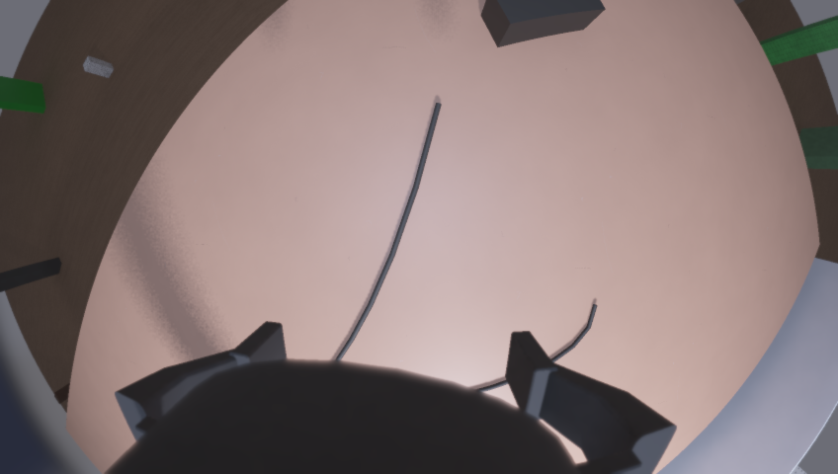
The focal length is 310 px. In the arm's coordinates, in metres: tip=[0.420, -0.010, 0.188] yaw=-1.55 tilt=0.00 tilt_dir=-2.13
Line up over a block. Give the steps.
Block: at (537, 18)
Spot straight below the gripper: (406, 277)
Gap right in the picture ~ 0.084 m
Gap up in the picture ~ 0.182 m
Picture right, in the arm's axes = (cos(yaw), sin(yaw)) = (cos(-1.55), sin(-1.55)) = (0.021, -1.000)
Picture up, in the arm's axes = (-sin(yaw), cos(yaw)) = (1.000, 0.021)
Move = gap right * picture right + gap up * picture up = 0.084 * (0.021, -1.000) + 0.182 * (1.000, 0.021) = (0.184, -0.080) m
Goal = tip + move = (0.420, -0.010) + (0.184, -0.080) = (0.604, -0.090) m
Length of the move = sqrt(0.184**2 + (-0.080)**2) = 0.201 m
Already lined up (within 0.02 m)? 0.201 >= 0.02, so no
